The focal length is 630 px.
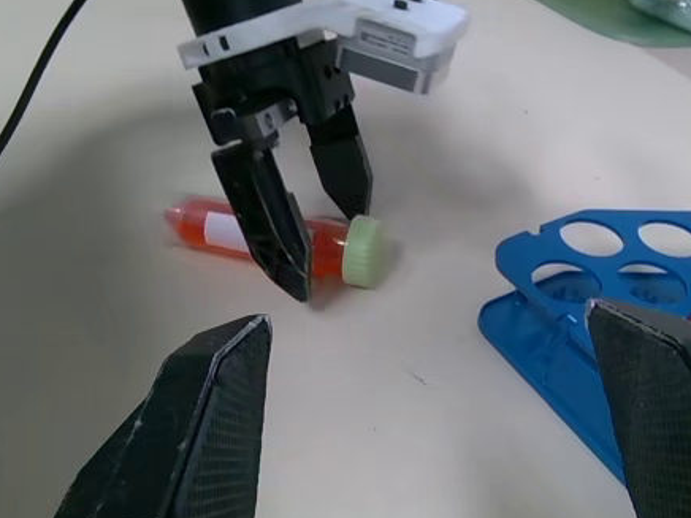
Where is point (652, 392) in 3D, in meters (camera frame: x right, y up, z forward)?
(0.039, -0.017, 0.078)

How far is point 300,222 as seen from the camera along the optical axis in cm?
28.2

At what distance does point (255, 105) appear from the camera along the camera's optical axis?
261mm

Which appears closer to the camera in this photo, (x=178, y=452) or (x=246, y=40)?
(x=178, y=452)

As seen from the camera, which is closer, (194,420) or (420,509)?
(194,420)

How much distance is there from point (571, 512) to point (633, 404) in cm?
16.0

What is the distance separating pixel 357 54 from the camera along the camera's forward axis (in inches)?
9.93

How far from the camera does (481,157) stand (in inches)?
15.78

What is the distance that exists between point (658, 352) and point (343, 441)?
0.180 metres

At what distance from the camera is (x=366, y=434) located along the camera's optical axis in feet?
0.802

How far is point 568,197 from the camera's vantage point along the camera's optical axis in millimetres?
371

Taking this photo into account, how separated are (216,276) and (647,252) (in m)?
0.200

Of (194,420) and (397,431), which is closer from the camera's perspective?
(194,420)

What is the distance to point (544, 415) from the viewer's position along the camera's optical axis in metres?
0.254

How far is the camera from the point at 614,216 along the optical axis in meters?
0.292

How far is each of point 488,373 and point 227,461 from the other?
0.214 metres

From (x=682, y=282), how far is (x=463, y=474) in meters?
0.123

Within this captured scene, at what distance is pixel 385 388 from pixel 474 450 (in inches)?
1.76

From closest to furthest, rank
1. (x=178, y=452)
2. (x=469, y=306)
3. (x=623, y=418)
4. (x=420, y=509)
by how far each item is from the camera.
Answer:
1. (x=178, y=452)
2. (x=623, y=418)
3. (x=420, y=509)
4. (x=469, y=306)

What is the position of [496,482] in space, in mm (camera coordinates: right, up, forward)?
(57, -84, 229)

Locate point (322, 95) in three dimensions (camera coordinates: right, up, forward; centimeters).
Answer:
(-1.0, 6.9, 27.0)

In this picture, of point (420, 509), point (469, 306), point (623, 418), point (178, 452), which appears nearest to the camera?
point (178, 452)

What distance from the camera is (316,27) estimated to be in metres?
0.250
